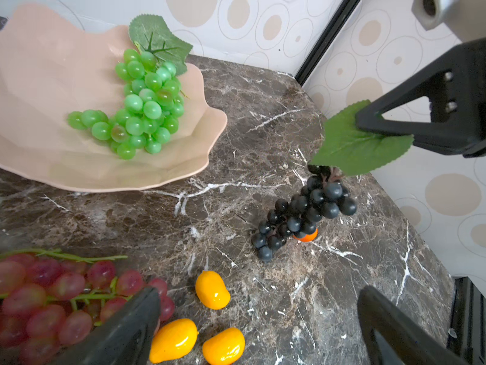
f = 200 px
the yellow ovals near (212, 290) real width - 3 cm
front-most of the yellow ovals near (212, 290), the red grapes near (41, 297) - The red grapes
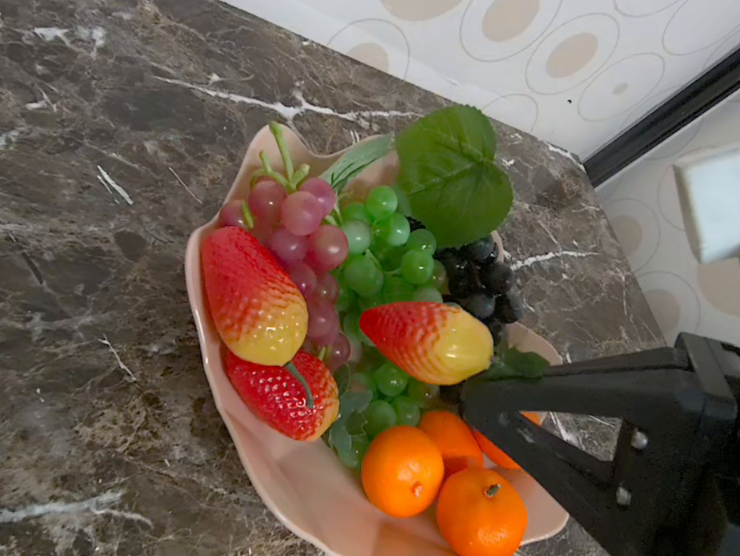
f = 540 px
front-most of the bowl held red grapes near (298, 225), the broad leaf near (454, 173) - The bowl held red grapes
